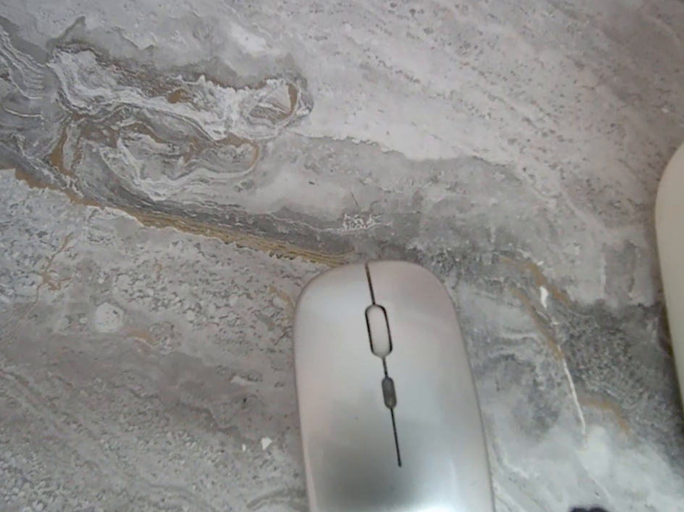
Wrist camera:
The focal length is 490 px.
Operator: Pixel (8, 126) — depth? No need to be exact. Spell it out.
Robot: One hundred eighty-four millimetres
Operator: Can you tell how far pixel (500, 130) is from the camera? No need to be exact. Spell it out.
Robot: One hundred eighty-nine millimetres
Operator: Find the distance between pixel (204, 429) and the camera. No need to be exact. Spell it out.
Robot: One hundred sixty-six millimetres
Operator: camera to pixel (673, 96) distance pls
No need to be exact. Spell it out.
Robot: One hundred ninety-four millimetres
